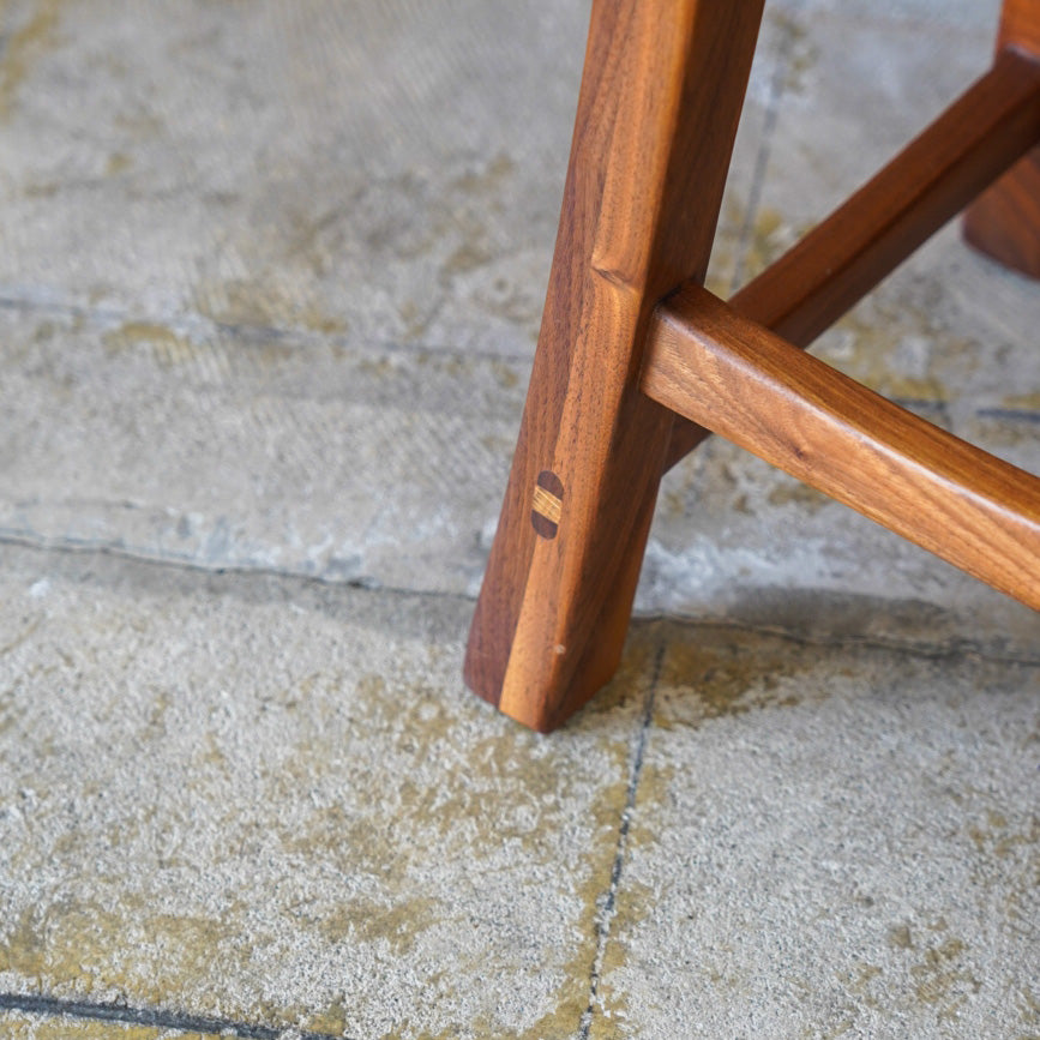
closest to cam between the rounded wooden element and point (310, 608)?
A. point (310, 608)
B. the rounded wooden element
Answer: B
Is the gap between the camera and point (636, 674) smaller than 67 in?
A. Yes
B. No
Answer: A
In terms of distance to the camera, which is greater: point (194, 482) or point (7, 806)?
A. point (7, 806)
B. point (194, 482)
Answer: B
how far away is the rounded wooden element at (547, 504) from point (194, 482)
A. 4.1 in
B. 8.9 in
C. 1.8 in
D. 19.7 in
Answer: B
